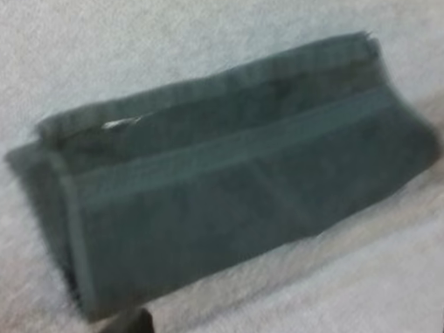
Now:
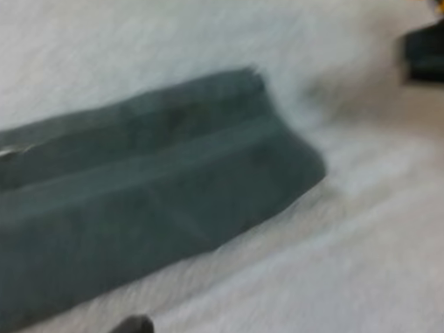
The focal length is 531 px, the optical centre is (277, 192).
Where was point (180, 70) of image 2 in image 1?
[290, 34]
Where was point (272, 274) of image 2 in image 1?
[374, 262]
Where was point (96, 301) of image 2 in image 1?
[199, 283]
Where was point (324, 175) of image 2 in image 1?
[438, 156]
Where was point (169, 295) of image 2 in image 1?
[270, 279]
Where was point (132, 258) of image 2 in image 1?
[235, 238]
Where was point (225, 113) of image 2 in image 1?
[334, 83]
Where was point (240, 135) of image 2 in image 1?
[349, 108]
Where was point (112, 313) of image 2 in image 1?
[215, 294]
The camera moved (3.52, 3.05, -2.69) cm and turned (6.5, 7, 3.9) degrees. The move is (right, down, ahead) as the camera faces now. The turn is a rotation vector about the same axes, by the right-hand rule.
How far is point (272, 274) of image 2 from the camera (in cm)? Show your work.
In image 1: (374, 262)
Lens distortion: small
Without the rotation = (374, 262) rotated by (-6.5, -7, -3.9) degrees = (316, 318)
Shift in x = 316 - 272 = 44 px
Pixels from centre = 316 - 277 = 39 px
Depth = (focal length * move right - pixels from centre * move ahead) / shift = (531 * 3.52 - 39 * (-2.69)) / 44 = (1869.12 - (-104.91)) / 44 = 1974.03 / 44 = 44.9 cm
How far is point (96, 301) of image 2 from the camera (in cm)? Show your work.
In image 1: (199, 283)
Lens distortion: small
Without the rotation = (199, 283) rotated by (-6.5, -7, -3.9) degrees = (137, 357)
Shift in y = 357 - 301 = 56 px
Pixels from centre = 357 - 192 = 165 px
Depth = (focal length * move down - pixels from centre * move ahead) / shift = (531 * 3.05 - 165 * (-2.69)) / 56 = (1619.55 - (-443.85)) / 56 = 2063.4 / 56 = 36.8 cm
